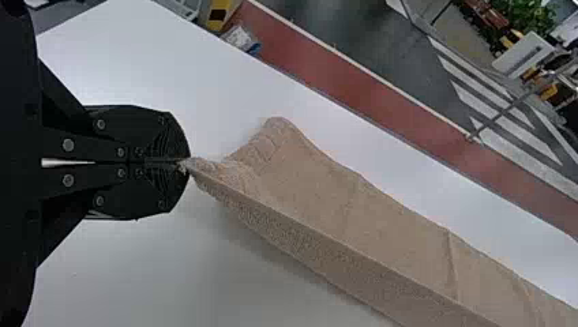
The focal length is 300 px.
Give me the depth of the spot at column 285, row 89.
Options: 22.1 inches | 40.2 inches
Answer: 22.1 inches
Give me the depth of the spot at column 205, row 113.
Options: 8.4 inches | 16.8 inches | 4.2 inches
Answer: 16.8 inches
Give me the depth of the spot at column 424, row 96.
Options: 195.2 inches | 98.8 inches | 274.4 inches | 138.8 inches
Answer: 138.8 inches
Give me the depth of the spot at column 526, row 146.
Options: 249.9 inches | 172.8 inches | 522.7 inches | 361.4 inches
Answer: 172.8 inches
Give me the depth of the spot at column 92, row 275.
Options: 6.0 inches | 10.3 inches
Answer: 10.3 inches
